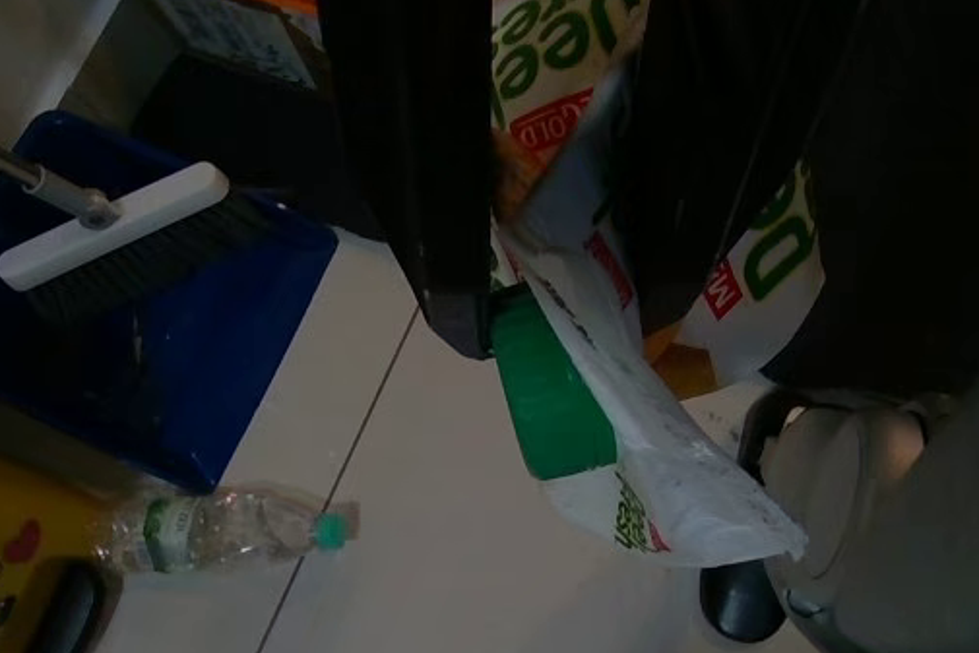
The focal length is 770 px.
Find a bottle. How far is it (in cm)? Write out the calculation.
Pixel: (177, 533)
Edges: (222, 491), (230, 566)
Size in the image = √((230 − 222)² + (566 − 491)²) = 75 px
Real size ≈ 6.1 cm
Depth = focal length × real size / size in the image = 770 × 6.1 / 75 = 62.6 cm
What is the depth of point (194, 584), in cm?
64.0
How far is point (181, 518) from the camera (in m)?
0.60
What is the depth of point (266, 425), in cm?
66.6
